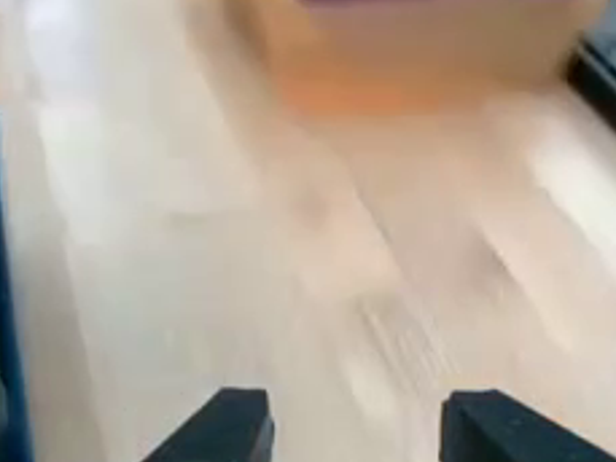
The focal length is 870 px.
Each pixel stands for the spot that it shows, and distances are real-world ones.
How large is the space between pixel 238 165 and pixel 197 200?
0.033 m

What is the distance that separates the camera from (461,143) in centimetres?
46.0

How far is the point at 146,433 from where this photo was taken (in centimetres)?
30.6

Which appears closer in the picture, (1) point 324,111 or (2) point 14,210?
(2) point 14,210

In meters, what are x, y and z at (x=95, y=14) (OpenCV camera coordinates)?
(-0.128, -0.129, 0.521)

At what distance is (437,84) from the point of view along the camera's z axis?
47.9 cm

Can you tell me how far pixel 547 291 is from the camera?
0.385 metres

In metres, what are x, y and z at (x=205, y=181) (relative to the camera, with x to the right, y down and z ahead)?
(-0.049, -0.023, 0.415)

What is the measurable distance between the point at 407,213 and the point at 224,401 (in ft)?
1.066

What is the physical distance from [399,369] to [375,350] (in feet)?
0.043

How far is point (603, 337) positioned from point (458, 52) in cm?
17.5

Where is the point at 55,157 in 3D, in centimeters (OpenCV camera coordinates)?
(-12.2, -3.5, 41.7)

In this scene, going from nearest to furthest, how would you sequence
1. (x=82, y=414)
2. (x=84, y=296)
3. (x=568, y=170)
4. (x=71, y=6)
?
(x=82, y=414), (x=84, y=296), (x=568, y=170), (x=71, y=6)

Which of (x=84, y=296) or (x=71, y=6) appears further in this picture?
(x=71, y=6)

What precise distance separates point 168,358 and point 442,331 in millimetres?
113

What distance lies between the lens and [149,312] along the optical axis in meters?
0.350

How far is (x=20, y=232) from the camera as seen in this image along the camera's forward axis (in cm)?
37.6

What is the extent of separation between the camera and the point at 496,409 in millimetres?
92

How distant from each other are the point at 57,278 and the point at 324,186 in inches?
5.30

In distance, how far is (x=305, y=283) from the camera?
14.63 inches

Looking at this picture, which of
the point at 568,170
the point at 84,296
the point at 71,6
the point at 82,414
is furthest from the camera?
the point at 71,6

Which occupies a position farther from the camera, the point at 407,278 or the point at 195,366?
the point at 407,278

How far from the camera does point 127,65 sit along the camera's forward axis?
482 mm
